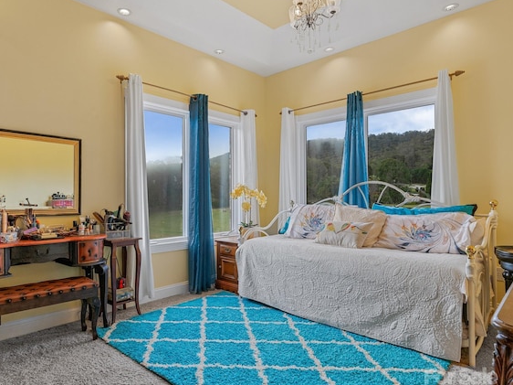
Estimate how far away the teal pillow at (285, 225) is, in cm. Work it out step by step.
Opposite edges: (290, 217), (279, 234)
Real span ≈ 25.1 cm
Apparent span = √((290 − 279)² + (234 − 217)²) = 20 px
Focal length ≈ 330 px
Distance = focal length × real span ÷ apparent span = 330 × 25.1 ÷ 20 = 414.1 cm
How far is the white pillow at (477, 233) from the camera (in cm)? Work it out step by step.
Opposite edges: (478, 218), (478, 245)
Real span ≈ 20.9 cm
Apparent span = 245 − 218 = 27 px
Distance = focal length × real span ÷ apparent span = 330 × 20.9 ÷ 27 = 255.4 cm
